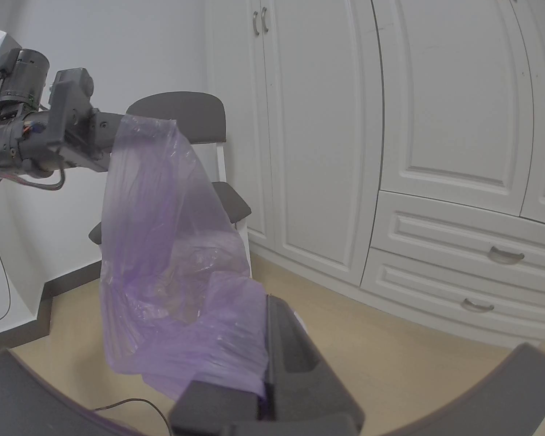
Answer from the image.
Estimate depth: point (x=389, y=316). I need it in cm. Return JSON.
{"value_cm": 59.2}
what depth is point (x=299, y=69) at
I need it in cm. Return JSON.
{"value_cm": 49.3}
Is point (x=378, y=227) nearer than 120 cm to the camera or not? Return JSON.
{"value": true}
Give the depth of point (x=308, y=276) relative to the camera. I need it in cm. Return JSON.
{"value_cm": 80.7}
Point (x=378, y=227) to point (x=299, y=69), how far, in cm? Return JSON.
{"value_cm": 54.9}
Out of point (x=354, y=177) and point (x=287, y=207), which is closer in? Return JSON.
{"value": "point (x=354, y=177)"}
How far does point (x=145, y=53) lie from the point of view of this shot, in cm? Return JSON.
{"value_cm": 57.1}
